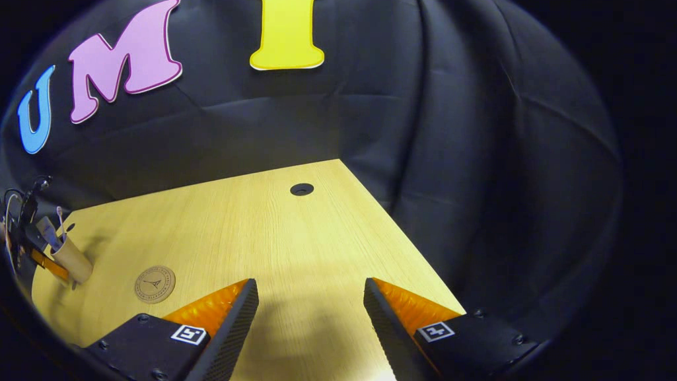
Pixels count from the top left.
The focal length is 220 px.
**I need to know: is point (333, 90) nearer the camera than point (356, 311) is? Yes or no?**
No

**Find the depth of point (314, 88). In mm, please. Just the number.**
449

**Can you tell how much farther the camera is from point (455, 135) than from point (291, 259)? In mm, please. Just the number.**
158

**So which is further, point (474, 132) or point (444, 212)?**
point (444, 212)

**Kindly provide the distance between point (474, 132) and point (356, 311). In mm, please. Just the number.**
497

**Quick check: how far is point (314, 88) from point (333, 90)? In mm, please. Just the number.**
46

**Can you estimate how far point (291, 259) is from point (455, 135)? In mm, please. Just the number.**
484

